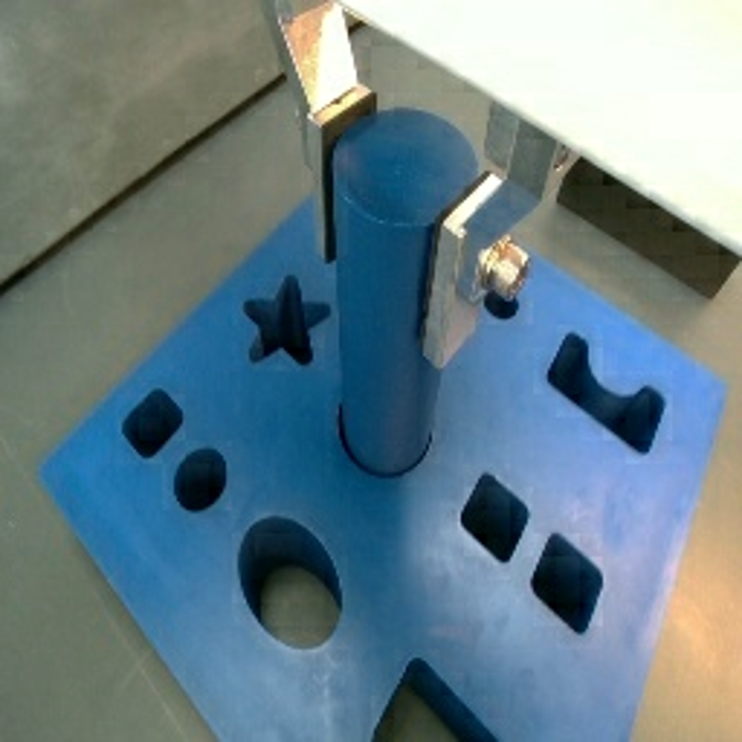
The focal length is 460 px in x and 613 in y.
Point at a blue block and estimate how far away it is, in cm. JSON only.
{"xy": [520, 578], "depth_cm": 17.4}
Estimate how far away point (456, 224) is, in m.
0.111
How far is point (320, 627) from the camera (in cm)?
20.7
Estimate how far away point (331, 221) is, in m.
0.143
